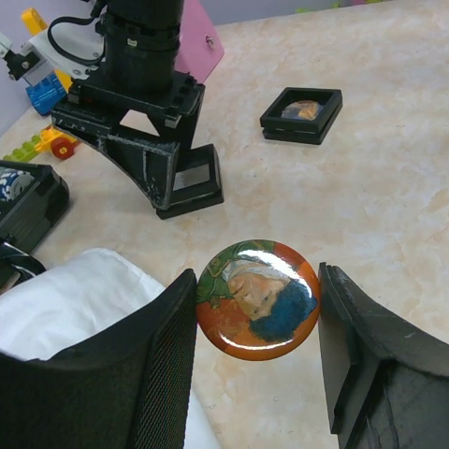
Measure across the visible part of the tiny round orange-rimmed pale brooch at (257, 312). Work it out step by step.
Real span ≈ 4.0 cm
Edge pixels: (257, 240), (257, 360)
Span in pixels = 360 − 240 = 120 px
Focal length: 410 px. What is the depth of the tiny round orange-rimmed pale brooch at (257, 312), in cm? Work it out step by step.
Distance = focal length × real span ÷ span in pixels = 410 × 4.0 ÷ 120 = 13.7 cm
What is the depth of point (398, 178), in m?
0.364
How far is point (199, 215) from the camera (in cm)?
40.6
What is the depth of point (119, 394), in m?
0.061
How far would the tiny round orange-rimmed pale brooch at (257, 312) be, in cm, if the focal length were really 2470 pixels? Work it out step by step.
Distance = focal length × real span ÷ span in pixels = 2470 × 4.0 ÷ 120 = 82.3 cm
